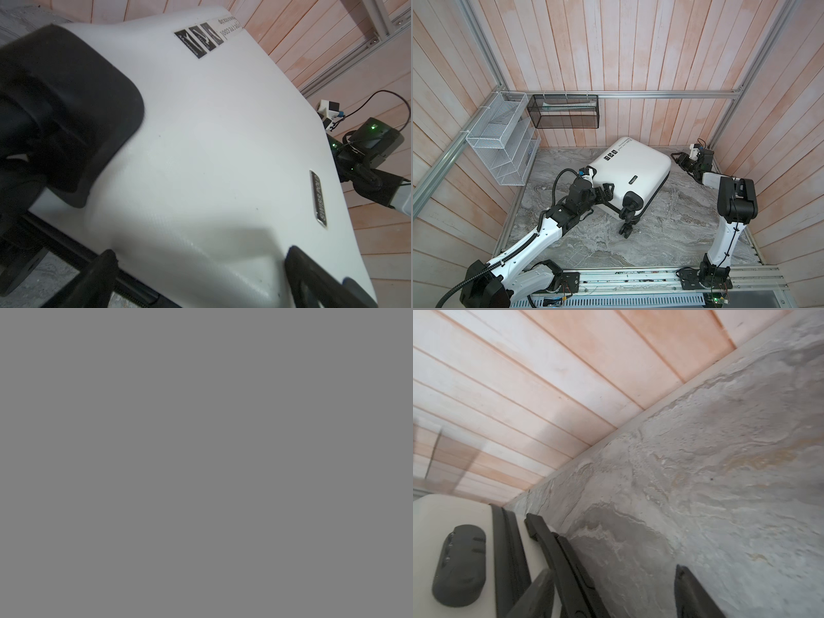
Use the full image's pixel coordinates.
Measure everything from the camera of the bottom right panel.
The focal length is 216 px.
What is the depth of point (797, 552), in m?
0.135
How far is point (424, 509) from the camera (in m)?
0.236
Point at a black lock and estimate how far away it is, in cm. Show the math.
Position in the image: (460, 565)
Edges: (438, 559), (485, 572)
Span in the image = √((485 - 438)² + (572 - 559)²) = 49 px
Actual span ≈ 4.0 cm
Depth = focal length × actual span / span in the image = 216 × 4.0 / 49 = 17.6 cm
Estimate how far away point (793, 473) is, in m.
0.149
